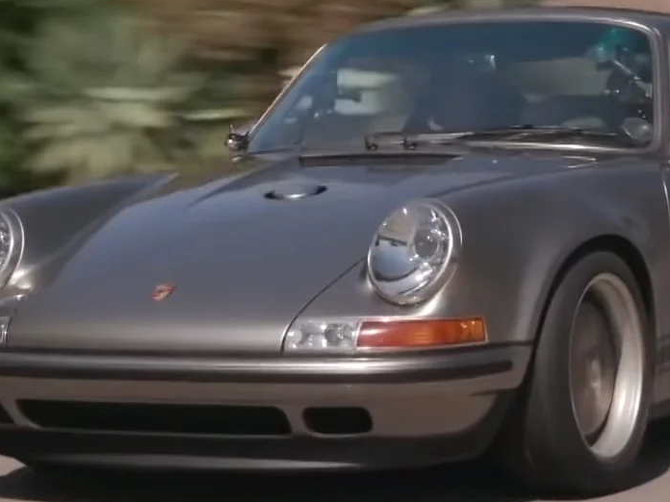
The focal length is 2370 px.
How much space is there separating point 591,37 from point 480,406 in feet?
5.92

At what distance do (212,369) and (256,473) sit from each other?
1.57ft

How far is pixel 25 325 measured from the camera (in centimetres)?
669

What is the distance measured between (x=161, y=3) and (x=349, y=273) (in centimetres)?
1017

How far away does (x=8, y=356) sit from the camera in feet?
21.9

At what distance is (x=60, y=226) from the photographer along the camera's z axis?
23.4 ft

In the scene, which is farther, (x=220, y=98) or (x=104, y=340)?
(x=220, y=98)

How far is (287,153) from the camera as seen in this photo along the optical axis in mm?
7780

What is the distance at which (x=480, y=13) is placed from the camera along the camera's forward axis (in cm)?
799

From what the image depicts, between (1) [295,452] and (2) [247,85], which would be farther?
(2) [247,85]

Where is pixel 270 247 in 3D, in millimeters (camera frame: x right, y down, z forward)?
(-180, -10, 6663)

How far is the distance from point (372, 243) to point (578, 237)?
65 centimetres

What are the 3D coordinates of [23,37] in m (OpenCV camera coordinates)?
(-2.12, -1.45, 16.08)

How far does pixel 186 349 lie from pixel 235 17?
412 inches

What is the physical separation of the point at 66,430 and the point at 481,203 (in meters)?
1.34

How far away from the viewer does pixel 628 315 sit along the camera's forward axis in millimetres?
7114

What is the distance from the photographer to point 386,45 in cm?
802

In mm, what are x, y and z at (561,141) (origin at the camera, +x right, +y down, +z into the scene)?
(720, -347, 7503)

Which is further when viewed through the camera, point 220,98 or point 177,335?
point 220,98

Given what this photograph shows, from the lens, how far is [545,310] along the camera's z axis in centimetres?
668

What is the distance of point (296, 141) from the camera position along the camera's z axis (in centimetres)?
789
